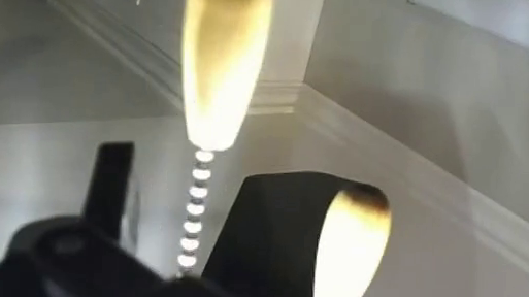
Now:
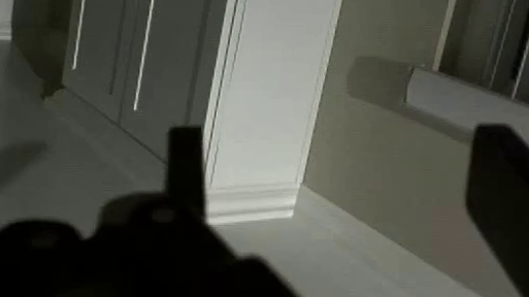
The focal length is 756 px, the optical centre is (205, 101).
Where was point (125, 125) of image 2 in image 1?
[127, 21]
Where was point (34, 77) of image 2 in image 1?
out of view
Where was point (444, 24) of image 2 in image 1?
out of view
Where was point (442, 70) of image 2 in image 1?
out of view
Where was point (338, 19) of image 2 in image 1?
out of view
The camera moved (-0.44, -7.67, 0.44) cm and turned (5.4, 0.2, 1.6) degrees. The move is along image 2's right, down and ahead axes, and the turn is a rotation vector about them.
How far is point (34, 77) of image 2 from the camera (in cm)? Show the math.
Match in image 1: out of view, so can't triangulate
Depth by eye: about 267.0 cm
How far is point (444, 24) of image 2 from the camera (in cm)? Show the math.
Match in image 1: out of view, so can't triangulate
Depth by eye: about 161.1 cm
